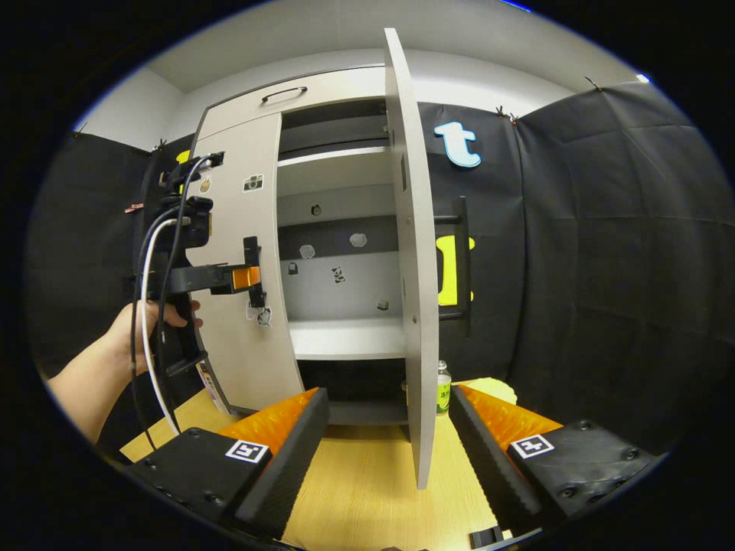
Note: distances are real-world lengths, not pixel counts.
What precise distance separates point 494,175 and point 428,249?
99.6 cm

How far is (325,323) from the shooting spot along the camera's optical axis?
701 mm

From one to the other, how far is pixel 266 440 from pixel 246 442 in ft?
0.04

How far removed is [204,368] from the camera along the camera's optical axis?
588 mm

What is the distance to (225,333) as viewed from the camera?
18.44 inches

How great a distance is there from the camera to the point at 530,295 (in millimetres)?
892

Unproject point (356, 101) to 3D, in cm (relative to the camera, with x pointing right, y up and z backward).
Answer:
(-3.5, 44.7, -42.0)

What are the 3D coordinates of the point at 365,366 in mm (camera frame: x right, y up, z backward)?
(-10, -351, -779)

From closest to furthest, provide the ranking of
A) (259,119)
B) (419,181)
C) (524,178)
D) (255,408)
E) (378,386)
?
(419,181), (259,119), (255,408), (378,386), (524,178)

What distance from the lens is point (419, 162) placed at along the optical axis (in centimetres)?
17.3

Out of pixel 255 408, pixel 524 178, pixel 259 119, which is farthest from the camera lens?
pixel 524 178

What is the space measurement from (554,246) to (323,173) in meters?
0.88

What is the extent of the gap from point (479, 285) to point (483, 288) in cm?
2.2

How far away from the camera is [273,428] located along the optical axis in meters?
0.09

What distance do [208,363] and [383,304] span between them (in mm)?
548

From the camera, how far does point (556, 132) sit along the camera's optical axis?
62.1 cm

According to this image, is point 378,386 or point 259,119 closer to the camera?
point 259,119

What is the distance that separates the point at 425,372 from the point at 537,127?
1249 millimetres

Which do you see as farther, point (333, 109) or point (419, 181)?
point (333, 109)

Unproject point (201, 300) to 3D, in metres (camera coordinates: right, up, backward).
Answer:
(-0.372, -0.059, -0.455)

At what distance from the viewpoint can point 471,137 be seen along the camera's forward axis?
0.88 m

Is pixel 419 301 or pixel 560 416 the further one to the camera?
pixel 560 416

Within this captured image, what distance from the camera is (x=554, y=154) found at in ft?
2.20
